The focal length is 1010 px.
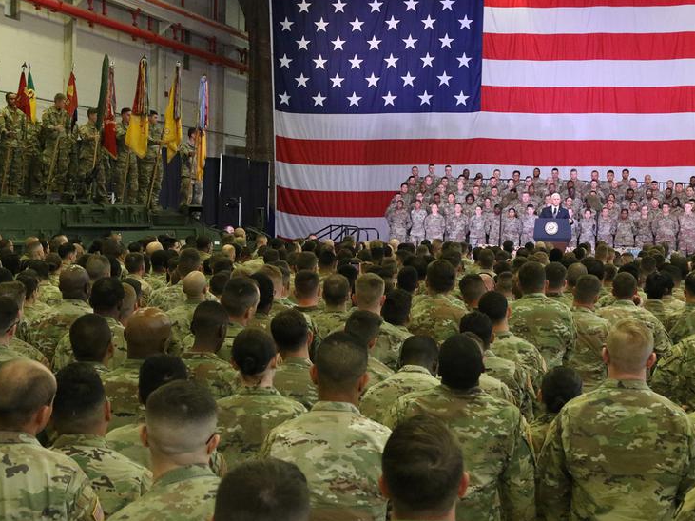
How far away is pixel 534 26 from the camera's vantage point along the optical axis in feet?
70.7

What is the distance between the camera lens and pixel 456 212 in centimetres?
2004

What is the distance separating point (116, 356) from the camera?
5131mm

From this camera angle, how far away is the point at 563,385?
403 centimetres

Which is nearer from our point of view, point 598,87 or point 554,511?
point 554,511

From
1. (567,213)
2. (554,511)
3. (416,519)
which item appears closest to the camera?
(416,519)

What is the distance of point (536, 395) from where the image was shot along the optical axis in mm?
4890

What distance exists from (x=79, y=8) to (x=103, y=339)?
16654mm

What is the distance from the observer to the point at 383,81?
2238cm

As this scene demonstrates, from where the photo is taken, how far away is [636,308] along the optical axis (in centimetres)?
626

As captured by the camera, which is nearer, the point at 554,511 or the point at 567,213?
the point at 554,511

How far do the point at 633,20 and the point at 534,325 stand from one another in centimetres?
1701

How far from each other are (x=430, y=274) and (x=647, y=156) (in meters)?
16.1

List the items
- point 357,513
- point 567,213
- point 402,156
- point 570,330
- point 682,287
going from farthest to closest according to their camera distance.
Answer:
point 402,156 → point 567,213 → point 682,287 → point 570,330 → point 357,513

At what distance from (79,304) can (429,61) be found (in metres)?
17.4

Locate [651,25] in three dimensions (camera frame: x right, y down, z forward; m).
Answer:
(6.34, -4.90, 21.09)

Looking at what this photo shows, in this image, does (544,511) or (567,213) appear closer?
(544,511)

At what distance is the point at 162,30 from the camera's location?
22.5m

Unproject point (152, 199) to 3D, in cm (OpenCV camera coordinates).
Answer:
(-331, -104, 1713)

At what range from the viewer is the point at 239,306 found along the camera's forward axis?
4.96 metres

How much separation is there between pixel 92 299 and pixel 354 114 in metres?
17.8

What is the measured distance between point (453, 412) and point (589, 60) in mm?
19100

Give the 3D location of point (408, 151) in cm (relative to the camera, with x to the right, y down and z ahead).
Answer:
(134, -240, 2224)
